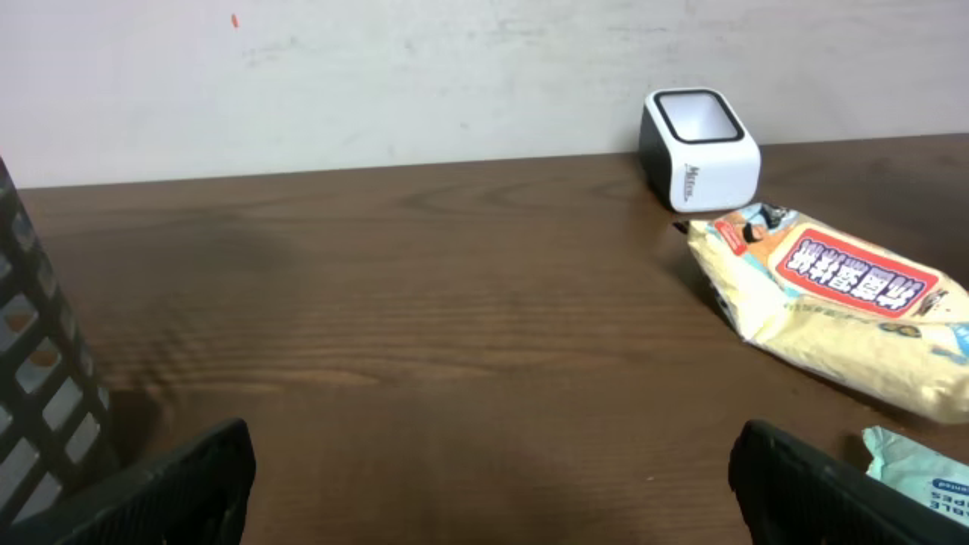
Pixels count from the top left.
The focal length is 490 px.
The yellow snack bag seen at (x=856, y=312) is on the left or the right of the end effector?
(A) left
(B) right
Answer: (B)
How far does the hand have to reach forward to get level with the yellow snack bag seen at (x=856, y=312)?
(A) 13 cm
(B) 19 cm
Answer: (B)
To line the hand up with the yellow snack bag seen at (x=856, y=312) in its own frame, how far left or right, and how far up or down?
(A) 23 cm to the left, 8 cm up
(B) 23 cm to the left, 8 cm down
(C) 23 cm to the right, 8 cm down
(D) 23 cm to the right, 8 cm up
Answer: (C)
